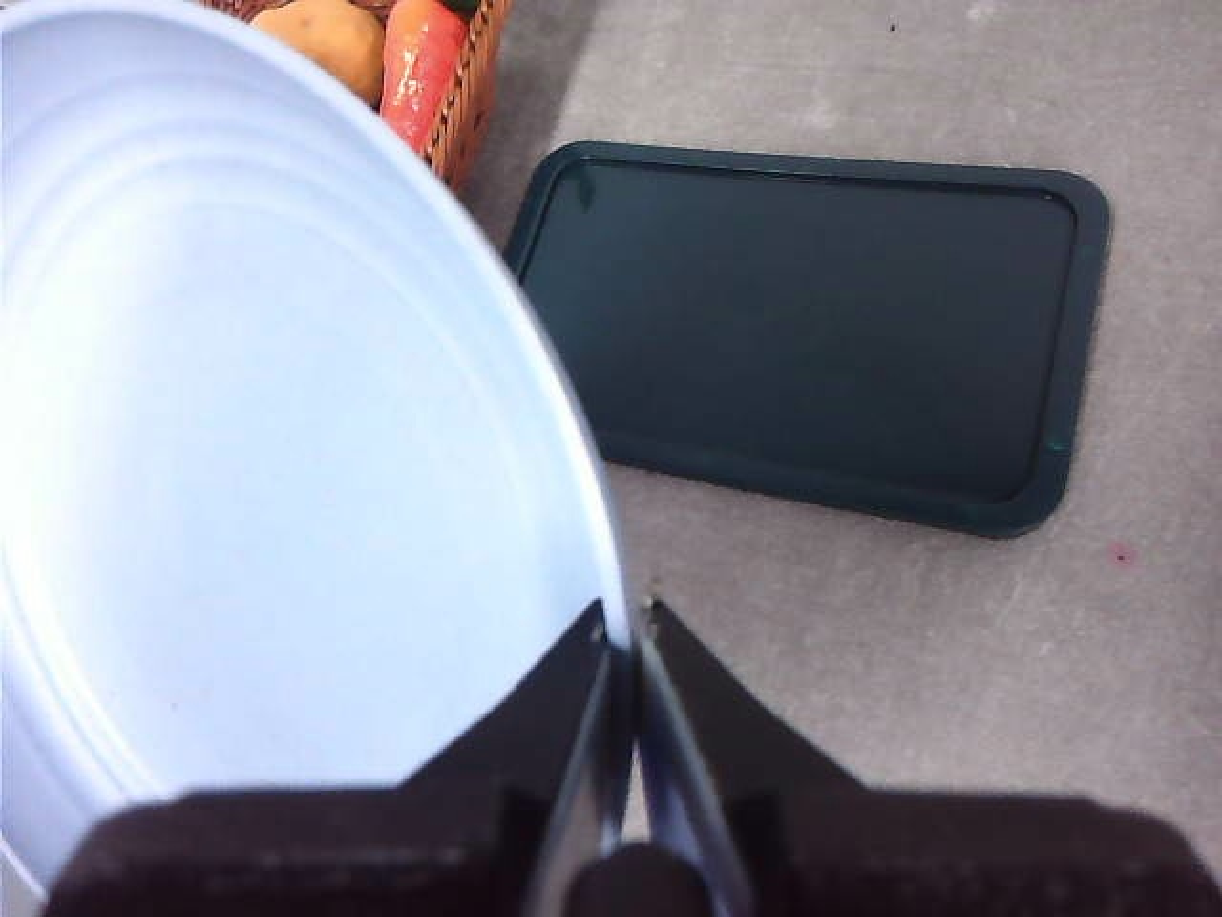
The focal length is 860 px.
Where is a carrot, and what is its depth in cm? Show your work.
Position in the image: (426, 37)
Edge pixels: (384, 63), (448, 82)
Span in pixels = √((448 - 384)² + (82 - 63)²) = 67 px
Physical span ≈ 3.4 cm
Distance = focal length × physical span / span in pixels = 860 × 3.4 / 67 = 43.6 cm
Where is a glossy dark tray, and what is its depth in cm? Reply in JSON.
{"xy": [837, 333], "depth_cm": 37.9}
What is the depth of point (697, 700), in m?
0.097
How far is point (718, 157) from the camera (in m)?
0.425
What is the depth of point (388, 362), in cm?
15.9
